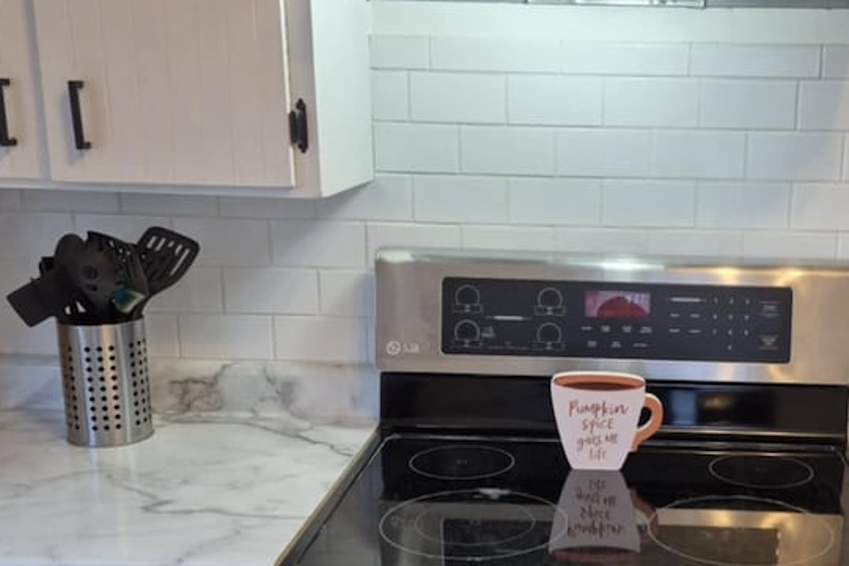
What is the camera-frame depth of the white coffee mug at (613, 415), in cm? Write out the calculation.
Opposite edges: (553, 417), (663, 417)
True span parallel to the image plane ≈ 15.8 cm
Apparent span = 663 - 553 = 110 px
Focal length ≈ 1140 px
Distance = focal length * true span / apparent span = 1140 * 15.8 / 110 = 163.7 cm
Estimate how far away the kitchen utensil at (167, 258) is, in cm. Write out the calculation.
Opposite edges: (155, 226), (154, 297)
True span parallel to the image plane ≈ 11.1 cm
Apparent span = sqrt((155 - 154)^2 + (297 - 226)^2) = 71 px
Distance = focal length * true span / apparent span = 1140 * 11.1 / 71 = 178.2 cm
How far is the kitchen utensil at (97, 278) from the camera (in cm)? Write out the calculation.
Opposite edges: (92, 234), (92, 323)
True span parallel to the image plane ≈ 13.2 cm
Apparent span = 323 - 234 = 89 px
Distance = focal length * true span / apparent span = 1140 * 13.2 / 89 = 169.1 cm
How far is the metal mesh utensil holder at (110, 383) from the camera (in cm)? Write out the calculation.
Opposite edges: (104, 323), (104, 448)
True span parallel to the image plane ≈ 19.4 cm
Apparent span = 448 - 323 = 125 px
Distance = focal length * true span / apparent span = 1140 * 19.4 / 125 = 176.9 cm
